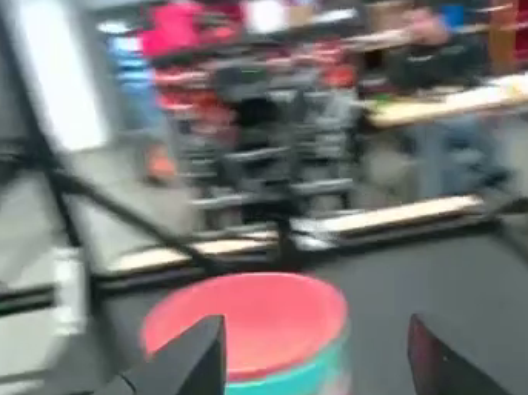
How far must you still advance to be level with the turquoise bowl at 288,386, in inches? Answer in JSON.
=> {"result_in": 7.7}
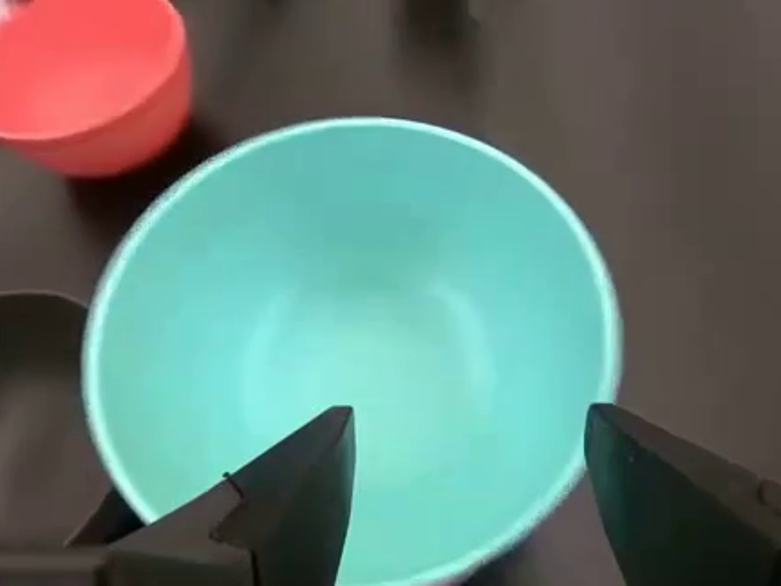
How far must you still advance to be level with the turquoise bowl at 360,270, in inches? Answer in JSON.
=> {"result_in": 5.2}
